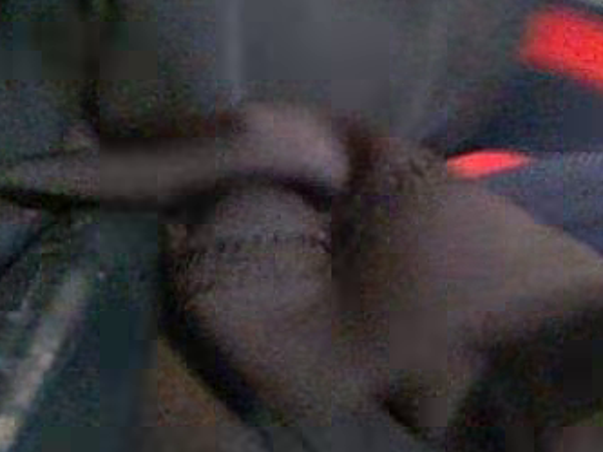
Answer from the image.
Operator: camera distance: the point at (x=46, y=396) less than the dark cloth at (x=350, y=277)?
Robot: Yes.
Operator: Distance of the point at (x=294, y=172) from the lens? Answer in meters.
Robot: ~0.090 m.
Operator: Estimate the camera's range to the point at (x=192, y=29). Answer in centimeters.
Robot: ~9.0 cm.
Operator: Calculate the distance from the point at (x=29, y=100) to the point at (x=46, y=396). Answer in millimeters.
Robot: ~47 mm.
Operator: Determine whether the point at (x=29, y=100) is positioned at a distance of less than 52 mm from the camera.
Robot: No.
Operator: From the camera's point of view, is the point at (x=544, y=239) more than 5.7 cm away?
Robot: Yes.
